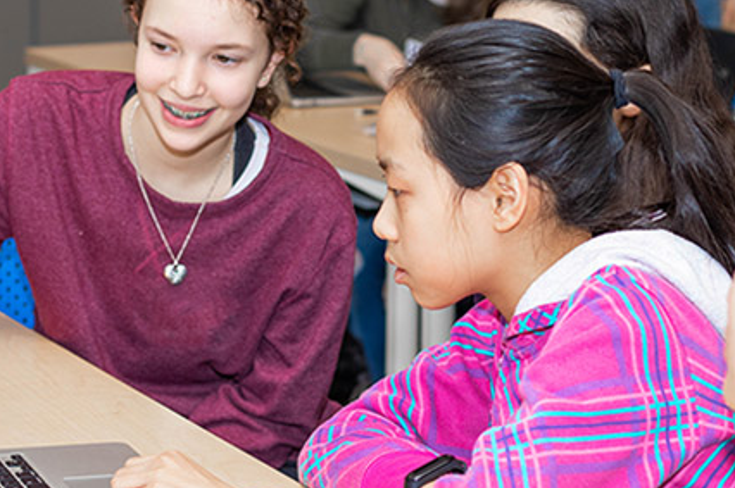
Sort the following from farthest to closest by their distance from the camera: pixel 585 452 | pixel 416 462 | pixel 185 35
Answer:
pixel 185 35 → pixel 416 462 → pixel 585 452

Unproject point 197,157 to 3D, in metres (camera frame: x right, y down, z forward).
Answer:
(-0.20, -0.10, 1.64)

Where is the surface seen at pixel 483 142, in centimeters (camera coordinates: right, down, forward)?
(9, -8, 115)

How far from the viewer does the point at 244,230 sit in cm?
163

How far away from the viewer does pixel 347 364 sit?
275cm

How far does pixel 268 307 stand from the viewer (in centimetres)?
163

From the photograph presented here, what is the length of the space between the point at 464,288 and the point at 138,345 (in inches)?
22.8

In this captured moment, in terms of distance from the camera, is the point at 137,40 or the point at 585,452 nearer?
the point at 585,452

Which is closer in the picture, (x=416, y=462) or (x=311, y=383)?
(x=416, y=462)

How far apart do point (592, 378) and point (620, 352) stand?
0.10 feet

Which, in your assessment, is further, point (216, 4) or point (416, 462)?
point (216, 4)

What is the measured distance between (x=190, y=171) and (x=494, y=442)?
0.74 meters

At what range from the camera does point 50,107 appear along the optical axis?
5.38 feet

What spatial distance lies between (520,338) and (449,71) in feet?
0.76

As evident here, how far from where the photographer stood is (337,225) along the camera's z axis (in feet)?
5.34

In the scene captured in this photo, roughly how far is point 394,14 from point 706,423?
2.30m

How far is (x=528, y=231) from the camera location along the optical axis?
47.0 inches

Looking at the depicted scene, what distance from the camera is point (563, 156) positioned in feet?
3.81

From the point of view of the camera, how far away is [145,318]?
164 centimetres

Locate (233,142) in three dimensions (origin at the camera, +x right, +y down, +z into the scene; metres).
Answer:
(-0.16, -0.12, 1.68)

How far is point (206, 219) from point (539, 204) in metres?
0.56

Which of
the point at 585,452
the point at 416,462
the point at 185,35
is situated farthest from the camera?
the point at 185,35

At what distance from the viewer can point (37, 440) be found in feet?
4.27
